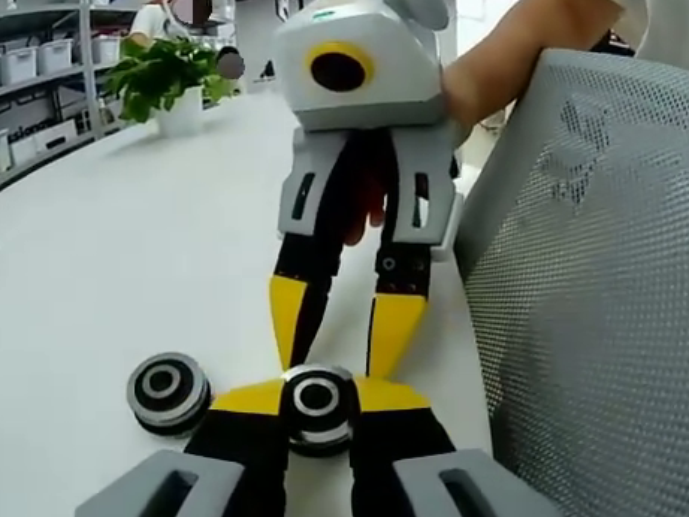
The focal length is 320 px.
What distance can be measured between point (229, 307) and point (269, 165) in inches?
11.80

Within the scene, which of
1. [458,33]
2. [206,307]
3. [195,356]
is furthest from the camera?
[458,33]

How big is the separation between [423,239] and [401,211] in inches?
0.66

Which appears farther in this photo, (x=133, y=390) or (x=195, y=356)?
(x=195, y=356)

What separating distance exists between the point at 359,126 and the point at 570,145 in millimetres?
146

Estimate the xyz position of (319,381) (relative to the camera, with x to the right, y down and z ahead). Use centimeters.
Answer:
(-1.1, 5.3, 12.8)

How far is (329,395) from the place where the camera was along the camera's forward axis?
0.124m

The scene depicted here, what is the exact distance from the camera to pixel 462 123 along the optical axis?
197 millimetres

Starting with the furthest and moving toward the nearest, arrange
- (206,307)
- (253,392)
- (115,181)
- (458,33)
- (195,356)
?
1. (458,33)
2. (115,181)
3. (206,307)
4. (195,356)
5. (253,392)

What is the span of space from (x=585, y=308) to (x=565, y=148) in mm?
109

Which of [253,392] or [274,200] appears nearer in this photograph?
[253,392]

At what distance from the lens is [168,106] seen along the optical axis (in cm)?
64.4

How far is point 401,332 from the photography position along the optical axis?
0.424 ft

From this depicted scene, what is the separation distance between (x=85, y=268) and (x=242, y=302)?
18.2 cm

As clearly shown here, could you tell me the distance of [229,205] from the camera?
1.082 feet

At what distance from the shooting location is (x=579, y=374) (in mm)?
122

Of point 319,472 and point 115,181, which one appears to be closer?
point 319,472

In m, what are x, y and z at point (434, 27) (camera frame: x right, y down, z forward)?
(0.043, -0.105, 0.113)

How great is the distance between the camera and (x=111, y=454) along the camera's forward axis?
0.100m

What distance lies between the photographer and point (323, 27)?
0.099m

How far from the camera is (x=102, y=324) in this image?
17.3cm

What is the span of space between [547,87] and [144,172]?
1.939 ft

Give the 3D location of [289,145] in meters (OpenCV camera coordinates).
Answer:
(-0.098, -0.201, 0.533)
